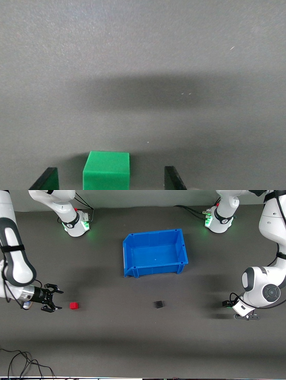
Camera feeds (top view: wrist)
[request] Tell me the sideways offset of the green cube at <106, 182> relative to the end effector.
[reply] left: 0.4 centimeters
